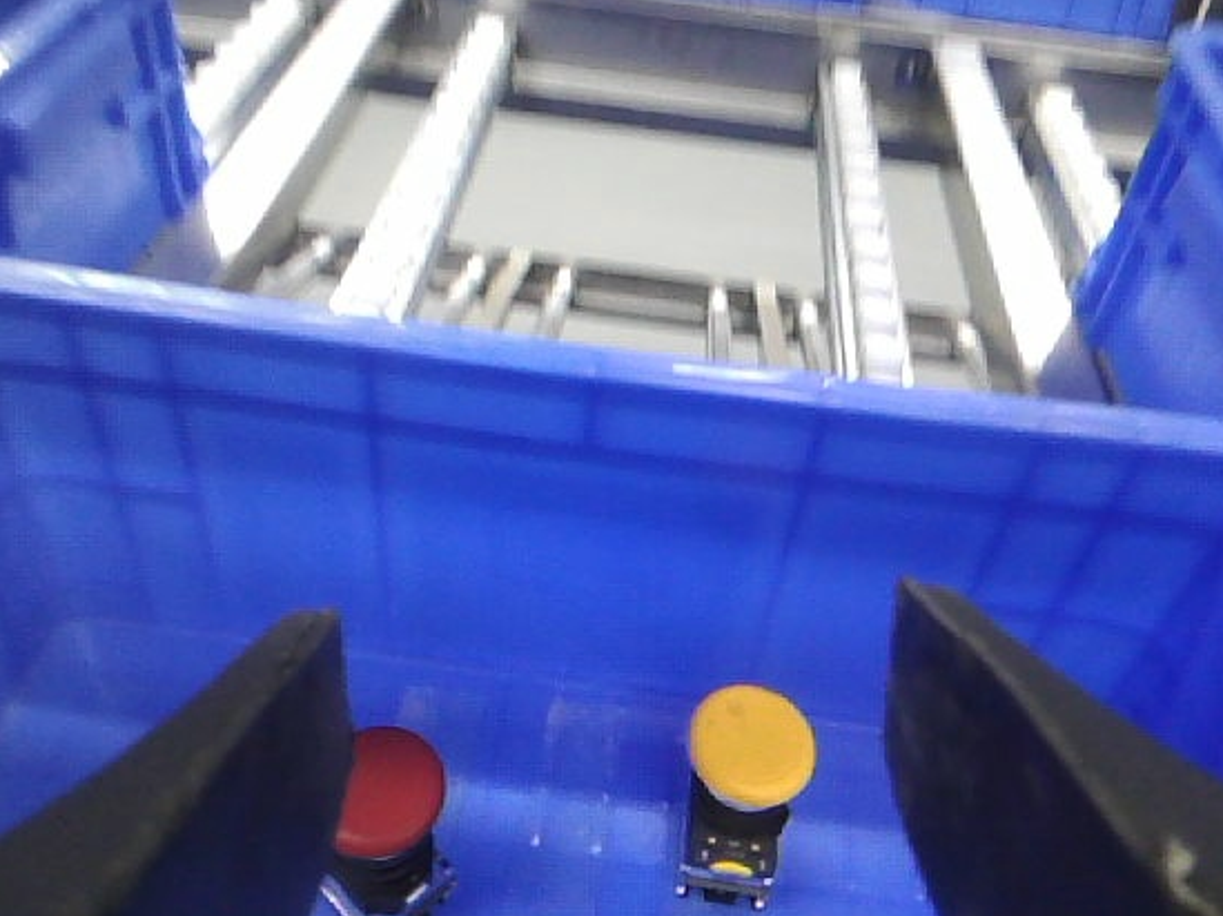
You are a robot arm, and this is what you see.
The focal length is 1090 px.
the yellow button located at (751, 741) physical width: 3.6 centimeters
